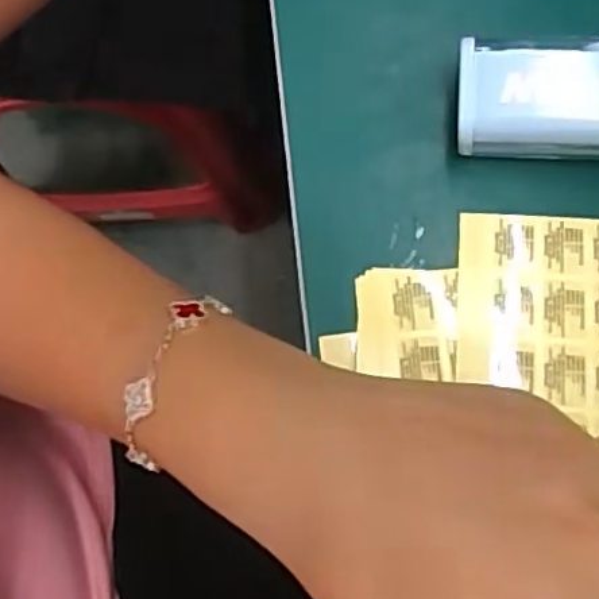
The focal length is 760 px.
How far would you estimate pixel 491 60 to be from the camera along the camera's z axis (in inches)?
9.63

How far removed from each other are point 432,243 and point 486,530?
0.384 ft

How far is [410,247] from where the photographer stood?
271 millimetres

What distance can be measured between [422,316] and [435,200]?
0.043m

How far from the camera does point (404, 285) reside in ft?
0.871

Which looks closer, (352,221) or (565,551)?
(565,551)

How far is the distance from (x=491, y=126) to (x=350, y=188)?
0.058 metres

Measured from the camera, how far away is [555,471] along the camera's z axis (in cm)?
19.1

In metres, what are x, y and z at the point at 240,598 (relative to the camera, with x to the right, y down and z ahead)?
(-0.027, 0.147, 0.424)

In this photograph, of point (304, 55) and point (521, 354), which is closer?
point (521, 354)

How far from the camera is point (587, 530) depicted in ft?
0.597

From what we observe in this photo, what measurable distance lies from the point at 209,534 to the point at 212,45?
312 millimetres

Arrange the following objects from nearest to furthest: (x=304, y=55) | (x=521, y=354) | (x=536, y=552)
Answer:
(x=536, y=552) → (x=521, y=354) → (x=304, y=55)

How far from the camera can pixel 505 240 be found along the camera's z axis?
0.263 meters

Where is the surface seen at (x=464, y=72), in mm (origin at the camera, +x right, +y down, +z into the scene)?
(57, -79, 249)

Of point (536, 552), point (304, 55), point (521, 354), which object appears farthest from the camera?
point (304, 55)

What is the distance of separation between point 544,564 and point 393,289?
0.362 feet

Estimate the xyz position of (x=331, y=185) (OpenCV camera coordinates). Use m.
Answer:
(0.012, -0.043, 0.278)

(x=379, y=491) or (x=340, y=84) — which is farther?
(x=340, y=84)

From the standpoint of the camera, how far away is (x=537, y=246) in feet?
0.858

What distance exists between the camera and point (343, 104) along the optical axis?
0.282 meters

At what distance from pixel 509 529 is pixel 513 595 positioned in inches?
0.51

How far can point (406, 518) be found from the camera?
181 mm
